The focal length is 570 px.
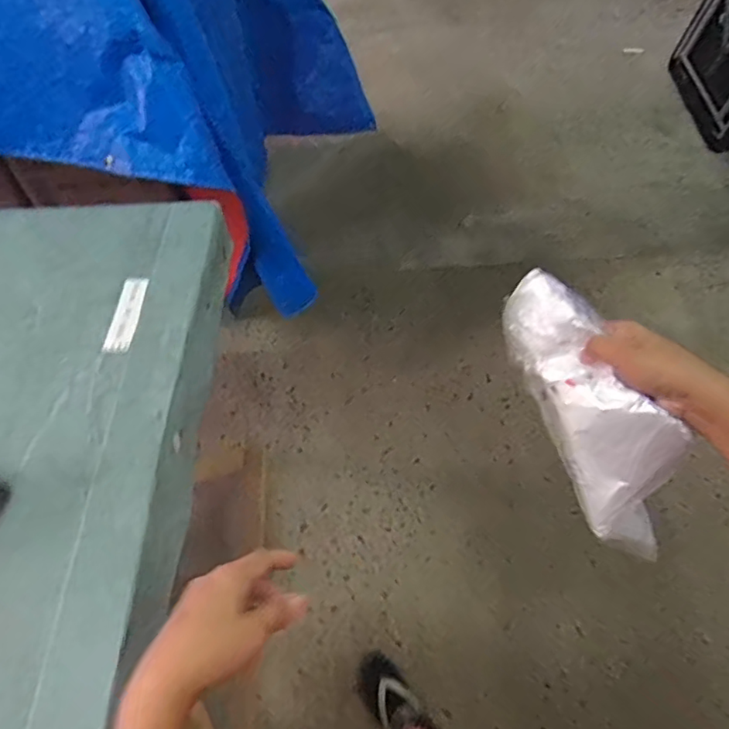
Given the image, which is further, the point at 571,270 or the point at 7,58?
the point at 571,270

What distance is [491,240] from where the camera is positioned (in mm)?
2066

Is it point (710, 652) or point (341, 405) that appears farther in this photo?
point (341, 405)

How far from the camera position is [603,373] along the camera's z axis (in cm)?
47.1

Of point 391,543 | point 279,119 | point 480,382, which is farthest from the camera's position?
point 279,119

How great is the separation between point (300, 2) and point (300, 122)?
15.15 inches

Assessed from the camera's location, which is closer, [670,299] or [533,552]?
[533,552]

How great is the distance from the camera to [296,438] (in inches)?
60.90

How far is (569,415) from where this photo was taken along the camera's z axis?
19.65 inches

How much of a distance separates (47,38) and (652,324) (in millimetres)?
1911

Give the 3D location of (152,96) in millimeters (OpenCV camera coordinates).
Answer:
(-337, -426, 909)

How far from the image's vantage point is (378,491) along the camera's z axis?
4.836 feet

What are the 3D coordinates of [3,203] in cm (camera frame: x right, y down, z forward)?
(-82.5, -36.9, 130.9)

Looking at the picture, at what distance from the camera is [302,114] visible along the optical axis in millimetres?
2154

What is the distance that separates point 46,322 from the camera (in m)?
0.709

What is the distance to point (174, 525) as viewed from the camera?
23.89 inches

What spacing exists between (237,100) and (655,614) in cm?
202.7

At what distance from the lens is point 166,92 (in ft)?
2.989

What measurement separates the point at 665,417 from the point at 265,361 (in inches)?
54.04

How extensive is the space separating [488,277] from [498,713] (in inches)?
52.28

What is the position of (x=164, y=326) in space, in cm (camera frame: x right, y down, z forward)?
(-23.6, -4.4, 67.4)

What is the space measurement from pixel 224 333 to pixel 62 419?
1122 millimetres

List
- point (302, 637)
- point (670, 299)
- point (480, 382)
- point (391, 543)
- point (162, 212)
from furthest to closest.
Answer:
point (670, 299)
point (480, 382)
point (391, 543)
point (302, 637)
point (162, 212)
